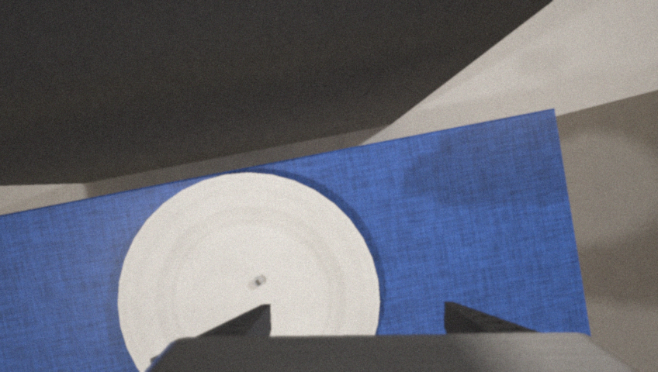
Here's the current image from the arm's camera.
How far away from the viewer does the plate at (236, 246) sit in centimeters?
29.0
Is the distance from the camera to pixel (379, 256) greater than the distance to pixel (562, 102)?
No
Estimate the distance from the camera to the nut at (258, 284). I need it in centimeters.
28.9
